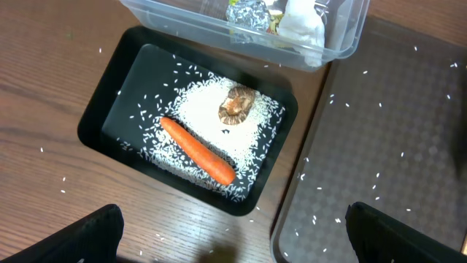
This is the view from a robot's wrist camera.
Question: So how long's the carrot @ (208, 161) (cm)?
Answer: 13.9 cm

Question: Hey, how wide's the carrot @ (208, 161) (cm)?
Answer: 2.5 cm

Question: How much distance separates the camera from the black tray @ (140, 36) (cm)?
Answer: 36.2 cm

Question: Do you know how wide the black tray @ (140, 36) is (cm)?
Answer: 28.3 cm

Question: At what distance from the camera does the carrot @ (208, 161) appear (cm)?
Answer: 33.8 cm

